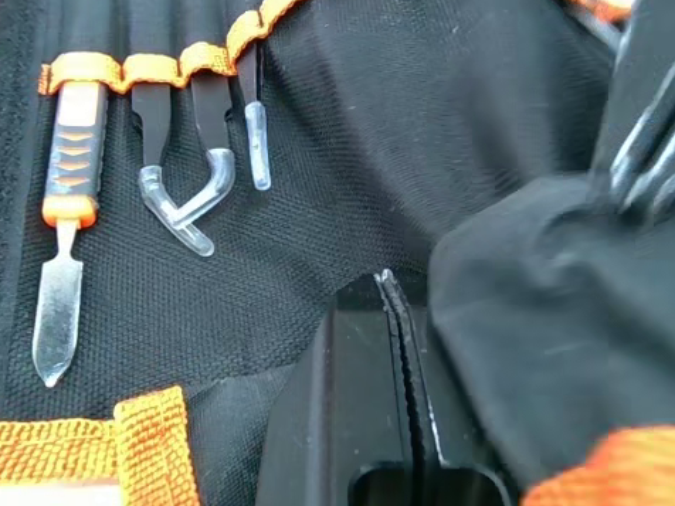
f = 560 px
Q: Give me the range from the camera to the orange-handled pick @ [71, 166]. No need to be exact.
A: about 104 millimetres
Q: How far would I have to move to get from the orange-handled pick @ [71, 166] to the spot at pixel [78, 363] in a straight line? No need to be exact.
A: about 38 millimetres
Q: The spot at pixel [34, 435] nearer to the lens than the spot at pixel [124, 224]?
A: yes
Q: what depth is the spot at pixel [349, 71] at
No need to be exact.
A: about 110 millimetres
Q: how far between the spot at pixel [433, 173] and the spot at pixel [349, 71]
No need to be exact.
A: about 28 millimetres
